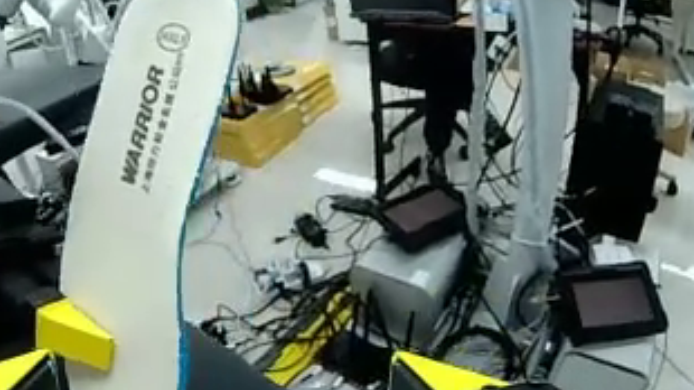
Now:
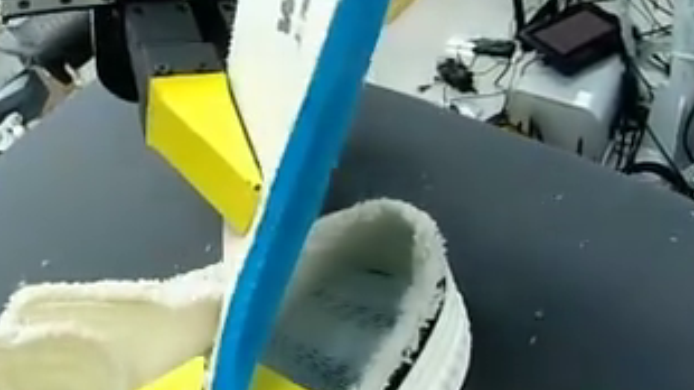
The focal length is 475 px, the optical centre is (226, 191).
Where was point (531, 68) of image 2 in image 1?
[376, 244]
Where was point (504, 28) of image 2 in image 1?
[366, 184]
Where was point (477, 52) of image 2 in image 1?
[336, 208]
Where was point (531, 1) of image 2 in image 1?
[395, 160]
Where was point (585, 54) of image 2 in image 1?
[429, 233]
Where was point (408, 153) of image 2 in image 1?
out of view
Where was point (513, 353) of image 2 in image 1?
out of view
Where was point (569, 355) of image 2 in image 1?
out of view
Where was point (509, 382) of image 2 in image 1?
out of view
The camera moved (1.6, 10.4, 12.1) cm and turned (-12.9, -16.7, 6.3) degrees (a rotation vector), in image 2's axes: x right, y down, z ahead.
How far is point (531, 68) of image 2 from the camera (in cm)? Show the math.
Match in image 1: (376, 244)
Lens distortion: too large to triangulate
Estimated depth ≈ 86.3 cm
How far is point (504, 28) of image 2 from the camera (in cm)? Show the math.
Match in image 1: (366, 184)
Lens distortion: too large to triangulate
Estimated depth ≈ 157.6 cm
